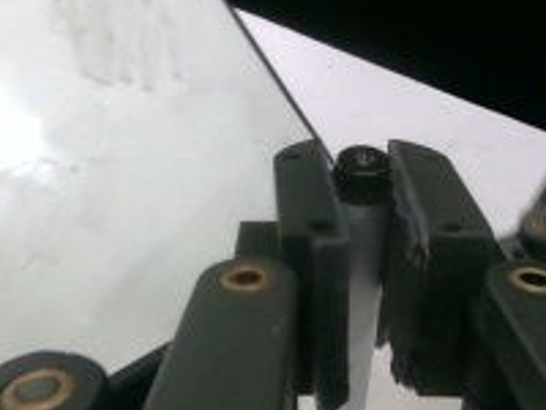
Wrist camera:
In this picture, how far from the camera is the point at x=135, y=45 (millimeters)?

238 millimeters.

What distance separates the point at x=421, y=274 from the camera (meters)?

0.088 meters.

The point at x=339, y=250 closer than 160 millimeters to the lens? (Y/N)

Y.

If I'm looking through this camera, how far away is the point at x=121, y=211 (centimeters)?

21.1 centimeters.

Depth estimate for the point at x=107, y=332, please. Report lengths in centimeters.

19.4 centimeters.

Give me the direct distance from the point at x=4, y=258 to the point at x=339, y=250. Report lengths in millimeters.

131 millimeters.

